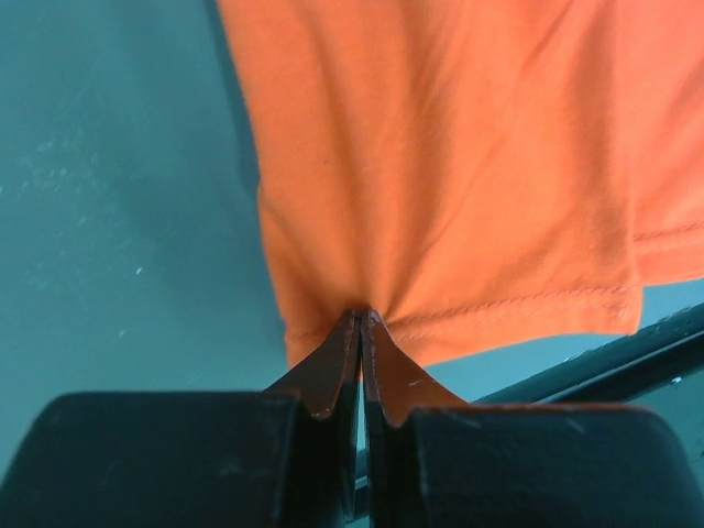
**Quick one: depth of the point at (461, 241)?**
0.143m.

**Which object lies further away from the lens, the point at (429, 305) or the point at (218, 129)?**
The point at (429, 305).

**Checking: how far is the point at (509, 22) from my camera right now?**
0.123m.

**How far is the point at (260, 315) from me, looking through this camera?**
0.147m.

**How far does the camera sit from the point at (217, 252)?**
0.135m.

